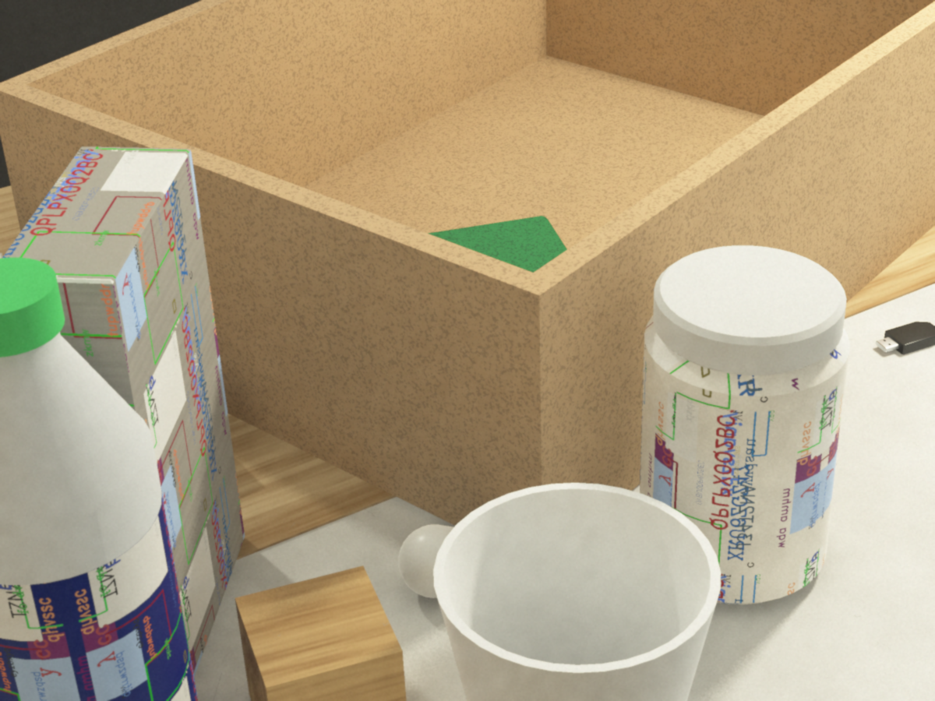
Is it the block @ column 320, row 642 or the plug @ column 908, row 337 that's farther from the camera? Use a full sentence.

Between the block @ column 320, row 642 and the plug @ column 908, row 337, the one lying at greater depth is the plug.

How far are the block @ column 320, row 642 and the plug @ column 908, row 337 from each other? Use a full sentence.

distance from the block @ column 320, row 642 to the plug @ column 908, row 337 is roughly 33.6 cm

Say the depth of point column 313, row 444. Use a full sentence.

Along the camera's viewing axis, point column 313, row 444 is 66.8 cm out.

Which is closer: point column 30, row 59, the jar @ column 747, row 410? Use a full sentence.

Of point column 30, row 59 and the jar @ column 747, row 410, the one in front from the camera's view is the jar @ column 747, row 410.

